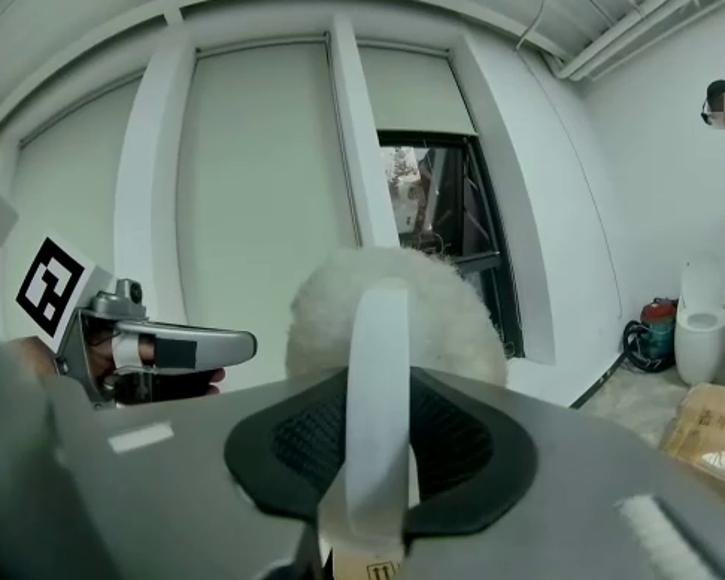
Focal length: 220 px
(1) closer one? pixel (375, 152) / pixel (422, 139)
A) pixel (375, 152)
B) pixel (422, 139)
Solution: A
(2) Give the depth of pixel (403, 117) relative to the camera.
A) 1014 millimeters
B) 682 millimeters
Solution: A
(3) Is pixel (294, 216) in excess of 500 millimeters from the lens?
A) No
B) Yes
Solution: B
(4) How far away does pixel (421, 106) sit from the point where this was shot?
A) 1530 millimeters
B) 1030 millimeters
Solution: B
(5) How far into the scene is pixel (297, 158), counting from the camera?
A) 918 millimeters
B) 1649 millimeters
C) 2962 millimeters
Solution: A
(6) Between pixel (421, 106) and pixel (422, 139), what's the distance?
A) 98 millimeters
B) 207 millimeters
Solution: B
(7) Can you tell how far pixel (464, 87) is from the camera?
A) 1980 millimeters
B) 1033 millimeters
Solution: B
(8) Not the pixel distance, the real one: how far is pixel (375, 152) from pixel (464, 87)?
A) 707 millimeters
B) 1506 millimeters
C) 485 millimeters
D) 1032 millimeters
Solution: D
